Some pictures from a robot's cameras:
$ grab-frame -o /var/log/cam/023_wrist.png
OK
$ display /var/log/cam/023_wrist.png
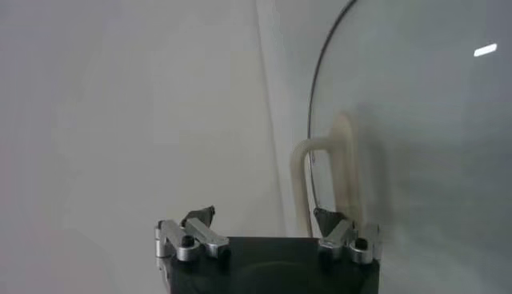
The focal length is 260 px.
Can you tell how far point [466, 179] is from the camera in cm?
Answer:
16.0 cm
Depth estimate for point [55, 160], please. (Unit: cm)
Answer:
50.3 cm
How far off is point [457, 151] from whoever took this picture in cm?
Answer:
16.2 cm
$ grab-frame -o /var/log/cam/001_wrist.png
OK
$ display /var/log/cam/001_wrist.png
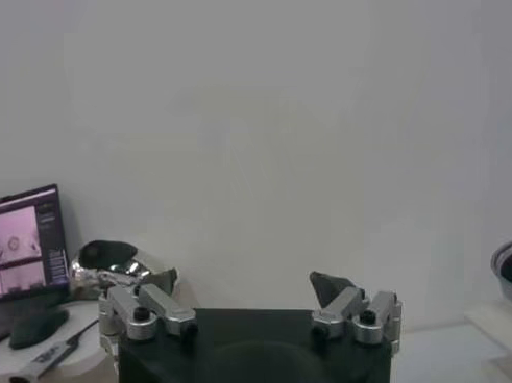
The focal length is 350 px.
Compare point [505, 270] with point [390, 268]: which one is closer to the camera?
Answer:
point [505, 270]
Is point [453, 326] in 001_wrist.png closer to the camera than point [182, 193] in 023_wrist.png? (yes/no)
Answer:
no
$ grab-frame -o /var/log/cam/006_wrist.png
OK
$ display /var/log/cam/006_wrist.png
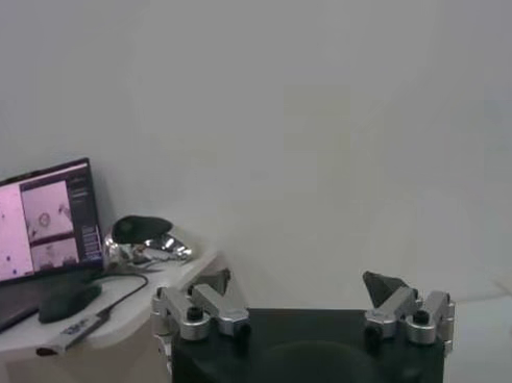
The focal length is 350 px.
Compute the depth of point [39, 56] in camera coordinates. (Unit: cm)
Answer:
80.3 cm
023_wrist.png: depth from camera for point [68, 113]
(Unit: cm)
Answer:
50.7 cm
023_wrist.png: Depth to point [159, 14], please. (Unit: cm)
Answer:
53.4 cm
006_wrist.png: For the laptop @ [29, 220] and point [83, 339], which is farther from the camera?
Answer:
the laptop @ [29, 220]
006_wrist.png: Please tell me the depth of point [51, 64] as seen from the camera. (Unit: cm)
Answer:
79.7 cm
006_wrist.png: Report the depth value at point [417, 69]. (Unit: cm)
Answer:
60.7 cm
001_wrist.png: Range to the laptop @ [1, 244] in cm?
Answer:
74.9 cm
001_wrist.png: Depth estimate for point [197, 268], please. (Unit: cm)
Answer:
72.0 cm
